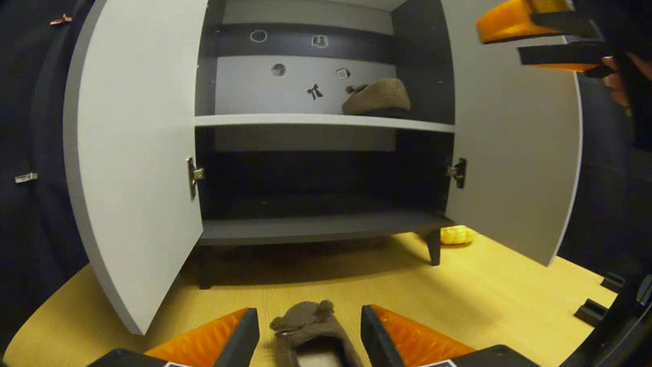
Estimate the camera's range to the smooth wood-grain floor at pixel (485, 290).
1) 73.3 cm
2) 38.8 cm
2

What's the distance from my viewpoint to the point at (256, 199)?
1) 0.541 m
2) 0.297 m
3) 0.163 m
1

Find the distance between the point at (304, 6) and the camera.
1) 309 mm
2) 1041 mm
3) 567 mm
3

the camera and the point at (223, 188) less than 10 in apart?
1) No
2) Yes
1

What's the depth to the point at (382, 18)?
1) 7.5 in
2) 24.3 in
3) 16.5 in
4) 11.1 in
2

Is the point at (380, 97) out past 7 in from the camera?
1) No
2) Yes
2

